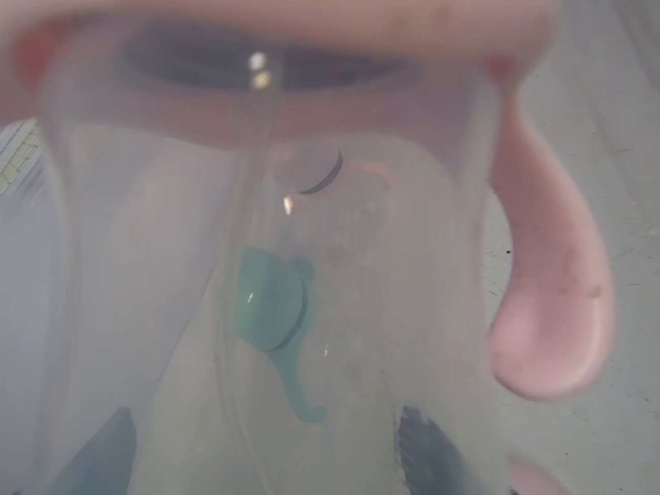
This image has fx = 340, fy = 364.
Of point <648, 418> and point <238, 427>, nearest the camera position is point <238, 427>.
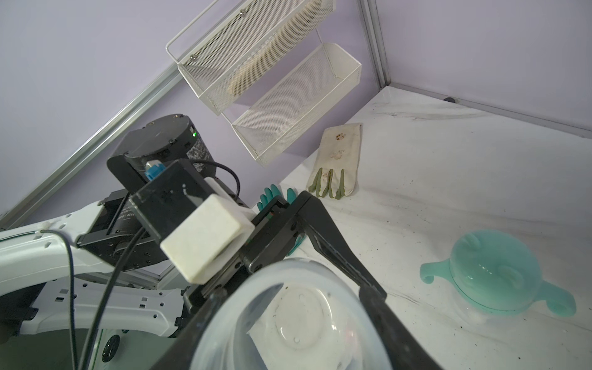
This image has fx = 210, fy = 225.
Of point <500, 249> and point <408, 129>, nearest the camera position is point <500, 249>.
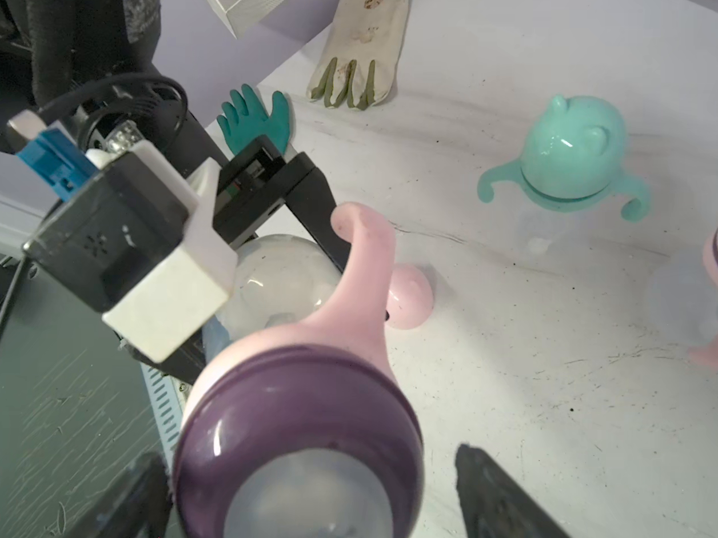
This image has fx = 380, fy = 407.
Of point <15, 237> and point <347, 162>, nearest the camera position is point <15, 237>.
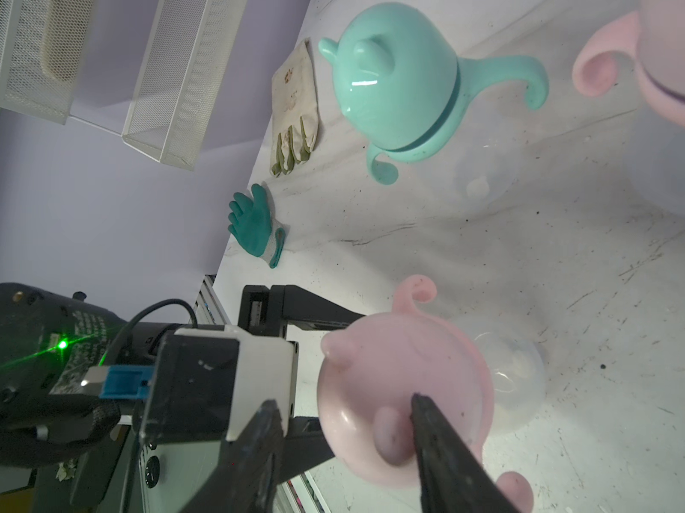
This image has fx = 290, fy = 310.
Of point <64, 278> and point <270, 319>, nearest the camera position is point <270, 319>.
